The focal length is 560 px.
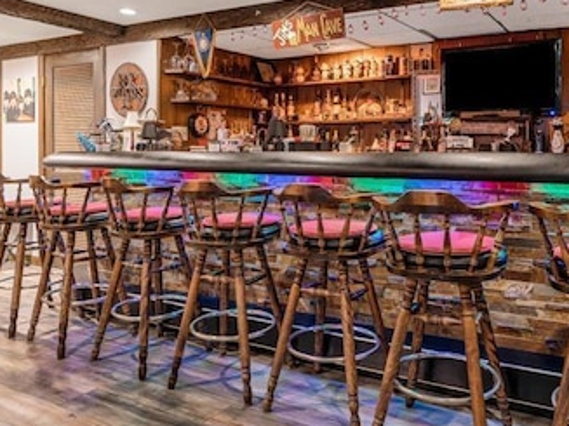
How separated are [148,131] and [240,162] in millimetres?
1497

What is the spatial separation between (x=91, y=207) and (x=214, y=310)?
38.1 inches

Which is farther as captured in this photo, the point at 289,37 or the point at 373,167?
the point at 289,37

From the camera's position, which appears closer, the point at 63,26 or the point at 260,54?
the point at 63,26

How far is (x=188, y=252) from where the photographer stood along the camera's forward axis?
3.82 meters

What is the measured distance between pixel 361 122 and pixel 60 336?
12.9 feet

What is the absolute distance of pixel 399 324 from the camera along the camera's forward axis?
81.3 inches

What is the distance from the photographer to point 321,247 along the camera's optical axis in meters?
2.37

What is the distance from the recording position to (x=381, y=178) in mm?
2599

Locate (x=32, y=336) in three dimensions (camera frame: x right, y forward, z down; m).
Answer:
(-1.52, 3.70, 0.74)

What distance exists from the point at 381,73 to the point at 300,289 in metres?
4.03

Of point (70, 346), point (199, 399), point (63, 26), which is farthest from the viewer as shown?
point (63, 26)

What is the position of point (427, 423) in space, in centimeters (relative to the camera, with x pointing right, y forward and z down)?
(63, 246, 90)

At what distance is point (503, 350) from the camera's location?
255 cm

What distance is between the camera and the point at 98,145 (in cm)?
523

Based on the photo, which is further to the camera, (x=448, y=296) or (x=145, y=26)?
(x=145, y=26)

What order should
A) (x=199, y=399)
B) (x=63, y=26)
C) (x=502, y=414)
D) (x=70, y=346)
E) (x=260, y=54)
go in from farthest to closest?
(x=260, y=54) → (x=63, y=26) → (x=70, y=346) → (x=199, y=399) → (x=502, y=414)

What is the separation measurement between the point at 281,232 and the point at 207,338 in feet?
2.26

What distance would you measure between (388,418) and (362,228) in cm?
84

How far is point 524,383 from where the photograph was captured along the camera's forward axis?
2.44 meters

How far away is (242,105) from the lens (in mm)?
6335

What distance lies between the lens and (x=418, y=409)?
2598 mm

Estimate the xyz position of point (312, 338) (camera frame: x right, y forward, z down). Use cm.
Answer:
(16, 308, 66)
